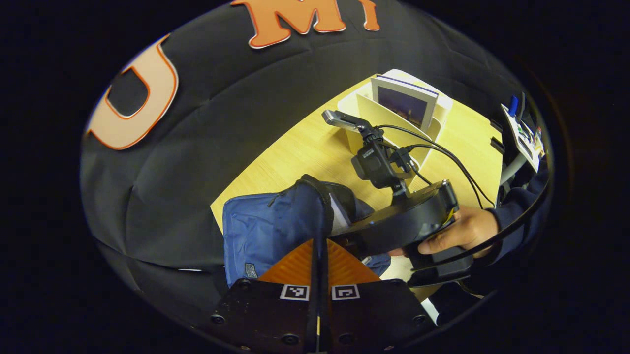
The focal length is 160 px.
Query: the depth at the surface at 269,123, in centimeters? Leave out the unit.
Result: 50.7
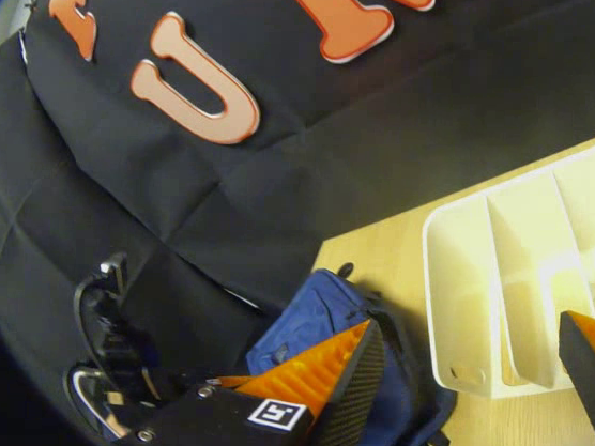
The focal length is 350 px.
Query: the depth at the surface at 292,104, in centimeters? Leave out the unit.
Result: 53.2
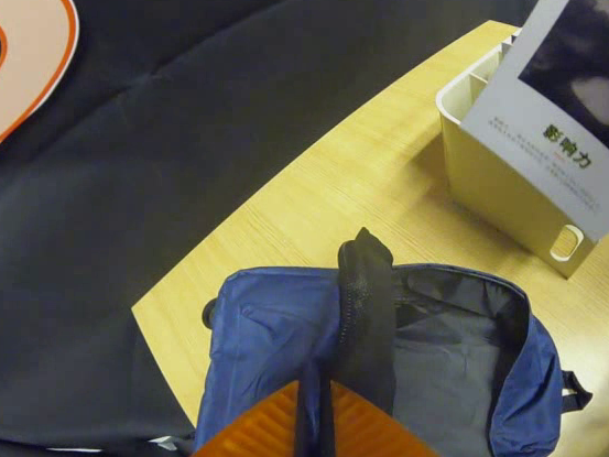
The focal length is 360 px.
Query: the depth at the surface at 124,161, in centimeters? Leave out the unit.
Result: 40.7
